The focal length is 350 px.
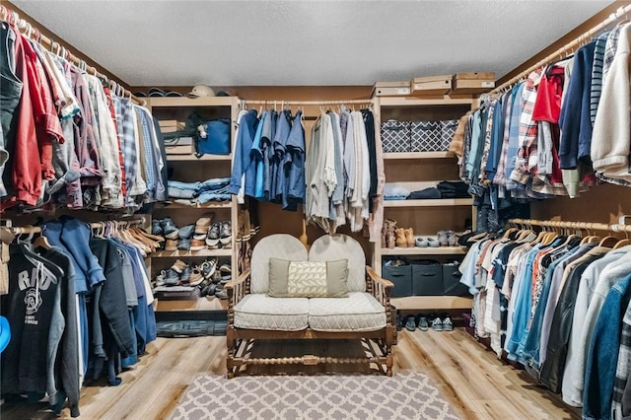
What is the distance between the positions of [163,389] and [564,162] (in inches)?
102

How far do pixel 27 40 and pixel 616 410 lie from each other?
298 centimetres

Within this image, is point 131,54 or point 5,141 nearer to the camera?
point 5,141

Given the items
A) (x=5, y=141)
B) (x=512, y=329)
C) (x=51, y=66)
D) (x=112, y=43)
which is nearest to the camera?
(x=5, y=141)

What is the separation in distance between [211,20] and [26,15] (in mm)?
1170

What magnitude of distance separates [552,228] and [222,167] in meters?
2.85

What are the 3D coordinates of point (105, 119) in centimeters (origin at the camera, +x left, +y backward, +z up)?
(125, -209, 54)

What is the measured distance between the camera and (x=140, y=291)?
243 cm

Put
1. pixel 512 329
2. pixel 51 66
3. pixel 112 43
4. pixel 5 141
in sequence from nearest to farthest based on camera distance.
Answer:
1. pixel 5 141
2. pixel 51 66
3. pixel 512 329
4. pixel 112 43

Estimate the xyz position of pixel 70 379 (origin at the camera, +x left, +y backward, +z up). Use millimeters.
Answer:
(1263, -1801, -872)

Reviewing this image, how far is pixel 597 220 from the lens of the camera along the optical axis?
224 cm

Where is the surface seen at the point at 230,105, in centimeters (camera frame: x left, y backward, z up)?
(76, -313, 94)

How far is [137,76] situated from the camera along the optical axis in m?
3.23

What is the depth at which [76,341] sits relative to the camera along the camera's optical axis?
6.02 ft

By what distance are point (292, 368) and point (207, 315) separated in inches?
47.5

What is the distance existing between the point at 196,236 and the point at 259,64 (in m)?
1.61

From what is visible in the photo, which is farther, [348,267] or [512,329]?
[348,267]

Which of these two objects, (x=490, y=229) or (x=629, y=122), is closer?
(x=629, y=122)

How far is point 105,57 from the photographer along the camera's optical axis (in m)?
2.83

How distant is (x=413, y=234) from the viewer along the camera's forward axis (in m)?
3.47

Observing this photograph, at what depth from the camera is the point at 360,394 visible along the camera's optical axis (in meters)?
2.10

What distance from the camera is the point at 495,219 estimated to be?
2785 mm

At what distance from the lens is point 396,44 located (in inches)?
103
